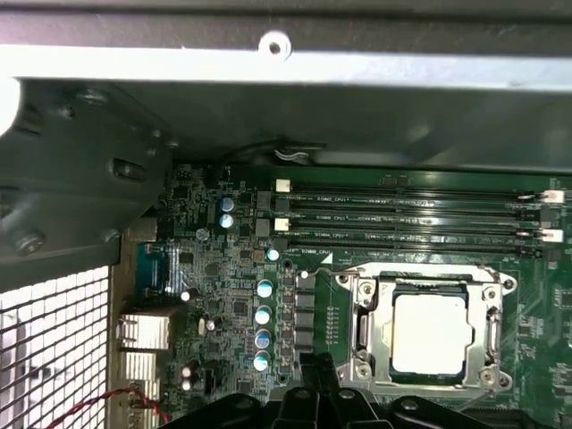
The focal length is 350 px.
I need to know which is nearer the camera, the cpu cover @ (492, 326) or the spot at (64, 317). spot at (64, 317)
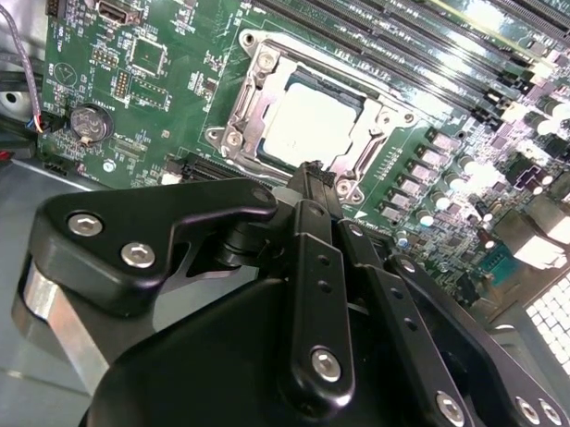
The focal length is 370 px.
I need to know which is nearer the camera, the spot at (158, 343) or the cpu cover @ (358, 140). spot at (158, 343)
